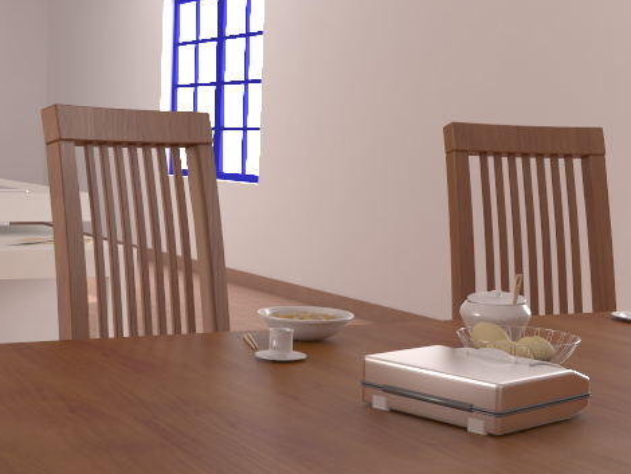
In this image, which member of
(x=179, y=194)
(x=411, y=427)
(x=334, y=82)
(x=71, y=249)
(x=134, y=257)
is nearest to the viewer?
(x=411, y=427)

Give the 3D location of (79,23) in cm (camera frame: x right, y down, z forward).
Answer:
(-225, -204, 1116)

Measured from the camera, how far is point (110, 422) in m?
1.16

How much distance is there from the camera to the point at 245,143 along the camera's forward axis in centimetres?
847

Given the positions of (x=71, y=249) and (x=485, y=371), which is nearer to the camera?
(x=485, y=371)

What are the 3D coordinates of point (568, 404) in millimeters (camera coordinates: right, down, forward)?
(257, 169, 1250)

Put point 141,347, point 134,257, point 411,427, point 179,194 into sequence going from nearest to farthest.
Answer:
1. point 411,427
2. point 141,347
3. point 179,194
4. point 134,257

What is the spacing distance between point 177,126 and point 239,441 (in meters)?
0.94

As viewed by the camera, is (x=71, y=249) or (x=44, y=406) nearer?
(x=44, y=406)

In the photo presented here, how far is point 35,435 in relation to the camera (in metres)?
1.10

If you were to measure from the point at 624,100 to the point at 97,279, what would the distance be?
12.5 feet

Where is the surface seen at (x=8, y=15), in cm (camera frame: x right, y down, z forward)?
(-311, -224, 1178)

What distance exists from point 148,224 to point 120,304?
7959 mm

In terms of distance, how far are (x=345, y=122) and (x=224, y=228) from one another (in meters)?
1.75

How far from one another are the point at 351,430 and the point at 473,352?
0.68ft

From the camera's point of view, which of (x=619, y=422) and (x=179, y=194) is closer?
(x=619, y=422)

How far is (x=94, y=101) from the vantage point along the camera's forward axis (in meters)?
10.8

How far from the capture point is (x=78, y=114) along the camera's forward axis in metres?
1.80

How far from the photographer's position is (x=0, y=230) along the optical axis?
4.43 metres

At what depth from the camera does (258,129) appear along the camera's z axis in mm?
8269

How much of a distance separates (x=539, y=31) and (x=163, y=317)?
409 cm

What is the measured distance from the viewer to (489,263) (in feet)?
7.46

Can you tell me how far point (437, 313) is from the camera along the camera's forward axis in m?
6.38
